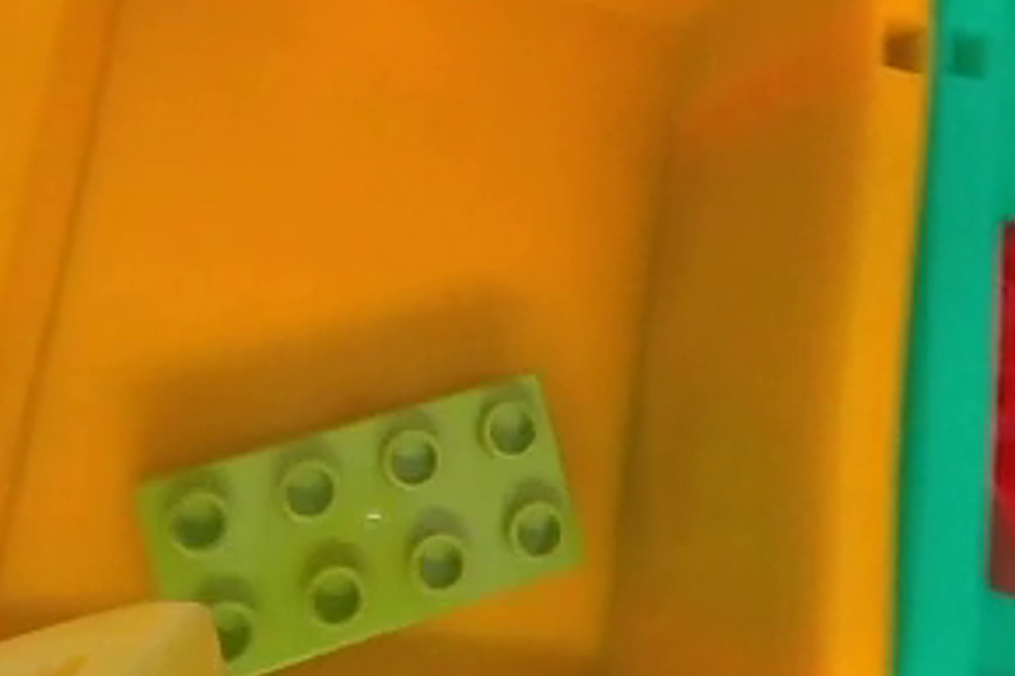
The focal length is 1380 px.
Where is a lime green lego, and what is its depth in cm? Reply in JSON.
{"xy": [316, 544], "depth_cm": 20.7}
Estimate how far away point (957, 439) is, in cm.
18.0
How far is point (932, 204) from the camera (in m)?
0.186
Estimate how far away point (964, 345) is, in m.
0.184
